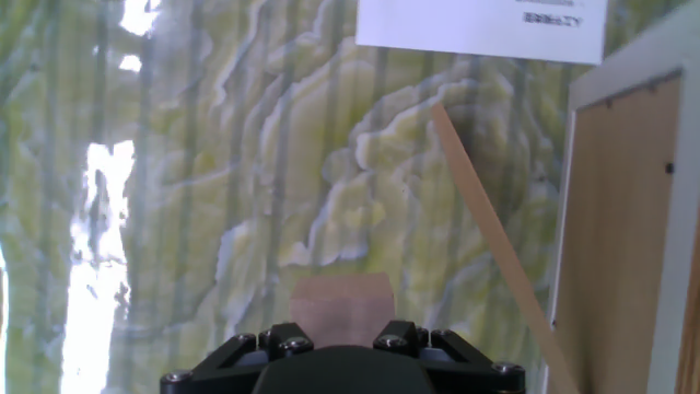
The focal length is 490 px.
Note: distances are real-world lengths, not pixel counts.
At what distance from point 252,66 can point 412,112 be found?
14.2 cm

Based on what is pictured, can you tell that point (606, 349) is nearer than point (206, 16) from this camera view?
Yes

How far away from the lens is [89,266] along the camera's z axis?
435mm

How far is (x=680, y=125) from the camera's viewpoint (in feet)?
0.674

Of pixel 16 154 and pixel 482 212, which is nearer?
pixel 482 212

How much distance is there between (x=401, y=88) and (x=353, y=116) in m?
0.048

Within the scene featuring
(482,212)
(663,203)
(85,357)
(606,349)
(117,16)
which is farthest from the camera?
(85,357)

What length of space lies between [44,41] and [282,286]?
288 mm

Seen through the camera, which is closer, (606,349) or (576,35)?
(606,349)

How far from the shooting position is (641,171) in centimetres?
24.7

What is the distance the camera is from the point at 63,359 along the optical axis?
1.454ft

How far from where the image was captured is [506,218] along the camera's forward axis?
433 millimetres

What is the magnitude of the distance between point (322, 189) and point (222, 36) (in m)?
0.153

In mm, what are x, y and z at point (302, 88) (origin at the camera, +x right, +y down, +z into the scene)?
(-43, -89, 421)

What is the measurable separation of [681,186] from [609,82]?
0.429 feet

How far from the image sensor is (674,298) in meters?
0.200

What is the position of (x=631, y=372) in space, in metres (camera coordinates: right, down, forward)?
(0.136, 0.088, 0.242)

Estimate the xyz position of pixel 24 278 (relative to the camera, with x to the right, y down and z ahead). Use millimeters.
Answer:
(-289, 76, 436)

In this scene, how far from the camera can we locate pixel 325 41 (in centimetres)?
41.8

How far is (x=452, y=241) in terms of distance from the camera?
435 mm

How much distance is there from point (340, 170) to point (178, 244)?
15.6 cm

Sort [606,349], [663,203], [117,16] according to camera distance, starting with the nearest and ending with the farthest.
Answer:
[663,203], [606,349], [117,16]

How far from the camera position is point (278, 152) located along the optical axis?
0.426 m
